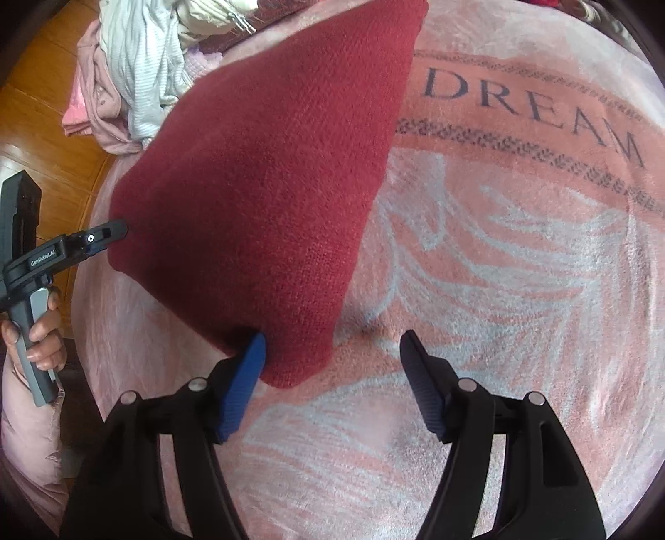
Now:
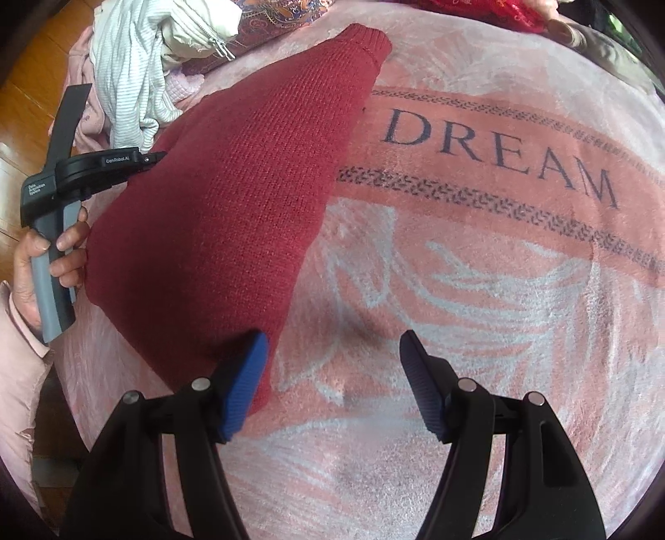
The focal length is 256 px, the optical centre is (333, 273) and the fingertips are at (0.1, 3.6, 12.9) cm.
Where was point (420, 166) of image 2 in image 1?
[463, 117]
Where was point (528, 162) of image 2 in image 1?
[561, 118]
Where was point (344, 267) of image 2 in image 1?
[397, 211]
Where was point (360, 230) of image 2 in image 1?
[410, 176]
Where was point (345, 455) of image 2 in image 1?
[401, 416]
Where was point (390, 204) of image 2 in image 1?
[438, 151]
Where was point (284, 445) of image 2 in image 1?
[334, 408]
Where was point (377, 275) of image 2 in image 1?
[432, 217]
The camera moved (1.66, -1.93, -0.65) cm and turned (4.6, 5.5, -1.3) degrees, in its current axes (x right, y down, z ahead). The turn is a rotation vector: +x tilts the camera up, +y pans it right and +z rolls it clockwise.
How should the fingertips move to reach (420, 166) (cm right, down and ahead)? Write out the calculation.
In image 1: (463, 117)
Lens distortion: too large to triangulate
Depth by eye ≈ 15.3 cm
Right of the camera ≈ 5.8 cm
Down from the camera ≈ -7.1 cm
From the fingertips = (right, down, depth) - fingertips = (5.8, -7.1, 15.3) - (0.1, 3.6, 12.9) = (5.7, -10.7, 2.4) cm
Between the fingers? no
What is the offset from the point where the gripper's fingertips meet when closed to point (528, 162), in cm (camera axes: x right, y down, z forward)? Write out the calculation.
In image 1: (561, 118)
Lens distortion: too large to triangulate
Depth by eye ≈ 13.1 cm
Right of the camera ≈ 14.0 cm
Down from the camera ≈ -8.0 cm
From the fingertips = (right, down, depth) - fingertips = (14.0, -8.0, 13.1) - (0.1, 3.6, 12.9) = (13.9, -11.6, 0.2) cm
Between the fingers? no
